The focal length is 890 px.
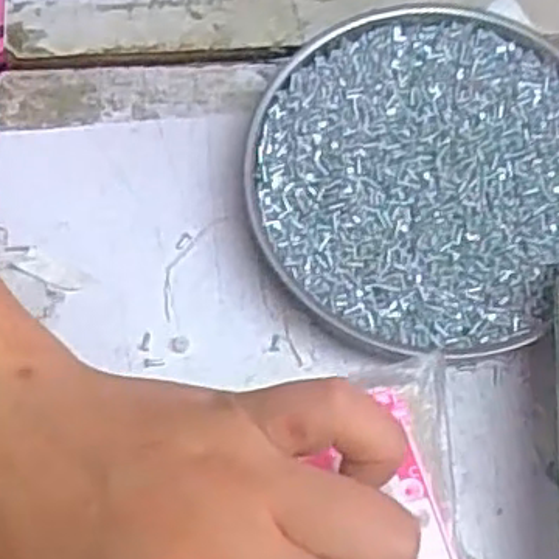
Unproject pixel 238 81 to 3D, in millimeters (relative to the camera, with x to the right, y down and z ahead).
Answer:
(-16, -78, 365)

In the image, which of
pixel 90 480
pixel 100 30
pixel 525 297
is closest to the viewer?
pixel 90 480

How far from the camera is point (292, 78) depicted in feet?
1.115

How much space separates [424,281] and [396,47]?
0.093 metres

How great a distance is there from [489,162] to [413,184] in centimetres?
2.9

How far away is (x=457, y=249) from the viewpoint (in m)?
0.326

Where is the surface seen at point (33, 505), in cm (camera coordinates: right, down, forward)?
(-5.5, 5.1, 19.6)

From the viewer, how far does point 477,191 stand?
1.093 feet

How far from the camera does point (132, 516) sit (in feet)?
0.625

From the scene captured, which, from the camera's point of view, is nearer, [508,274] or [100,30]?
[508,274]

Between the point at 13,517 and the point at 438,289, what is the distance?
177 mm

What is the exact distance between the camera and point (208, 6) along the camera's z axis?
36.8 centimetres

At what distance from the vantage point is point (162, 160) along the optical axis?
13.92 inches

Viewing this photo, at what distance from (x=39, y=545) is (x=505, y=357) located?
7.52 inches

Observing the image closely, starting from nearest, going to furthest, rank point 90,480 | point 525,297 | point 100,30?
point 90,480
point 525,297
point 100,30

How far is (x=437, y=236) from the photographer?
32.8 centimetres

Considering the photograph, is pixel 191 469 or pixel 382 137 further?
pixel 382 137

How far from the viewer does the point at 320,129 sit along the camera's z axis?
333mm

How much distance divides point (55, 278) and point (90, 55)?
9.3 cm

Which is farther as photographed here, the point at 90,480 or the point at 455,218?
the point at 455,218

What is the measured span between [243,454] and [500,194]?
171 mm

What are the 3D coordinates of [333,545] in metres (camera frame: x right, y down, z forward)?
(0.012, 0.060, 0.198)

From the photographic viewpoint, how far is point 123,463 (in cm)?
20.1
